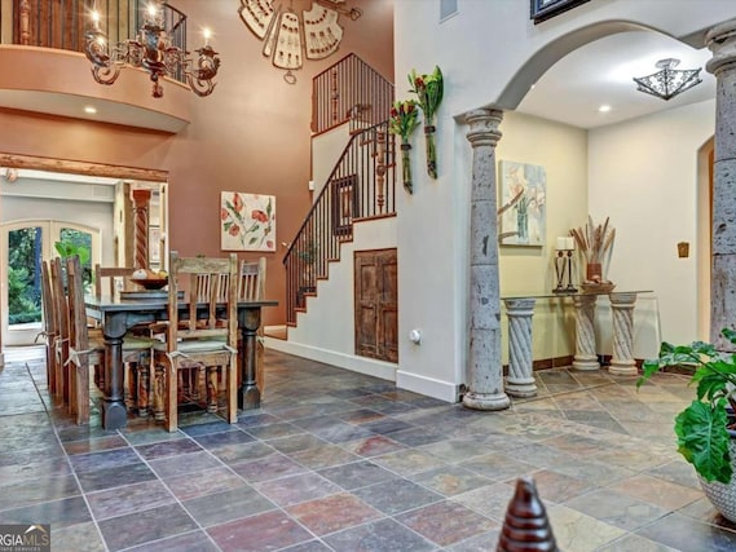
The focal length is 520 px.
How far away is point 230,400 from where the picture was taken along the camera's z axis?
370 cm

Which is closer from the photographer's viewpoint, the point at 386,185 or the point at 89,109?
the point at 386,185

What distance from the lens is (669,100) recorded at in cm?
471

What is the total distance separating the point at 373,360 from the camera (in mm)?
5391

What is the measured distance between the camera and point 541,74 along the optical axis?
378 centimetres

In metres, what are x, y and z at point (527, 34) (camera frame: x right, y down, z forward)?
(1.11, -1.69, 3.59)

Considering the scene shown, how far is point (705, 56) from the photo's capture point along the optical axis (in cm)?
391

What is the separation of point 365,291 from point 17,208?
23.2 ft

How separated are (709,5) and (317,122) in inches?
260

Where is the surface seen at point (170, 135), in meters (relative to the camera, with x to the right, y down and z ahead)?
(-2.83, -2.02, 7.51)

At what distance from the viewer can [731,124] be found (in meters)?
2.45

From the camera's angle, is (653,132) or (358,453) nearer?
(358,453)

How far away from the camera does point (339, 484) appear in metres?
2.60

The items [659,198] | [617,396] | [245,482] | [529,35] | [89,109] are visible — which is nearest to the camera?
[245,482]

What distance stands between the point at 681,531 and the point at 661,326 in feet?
12.5

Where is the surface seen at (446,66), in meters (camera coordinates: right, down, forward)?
(0.65, -1.73, 4.27)

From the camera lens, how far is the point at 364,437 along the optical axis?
3.35m

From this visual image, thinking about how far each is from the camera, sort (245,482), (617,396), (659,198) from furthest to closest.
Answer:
(659,198), (617,396), (245,482)

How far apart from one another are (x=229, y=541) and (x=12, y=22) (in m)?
7.11

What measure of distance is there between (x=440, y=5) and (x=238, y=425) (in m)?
3.71

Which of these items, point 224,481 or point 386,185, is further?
point 386,185

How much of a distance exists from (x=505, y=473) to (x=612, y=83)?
11.8ft

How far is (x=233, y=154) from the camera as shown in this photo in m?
8.09
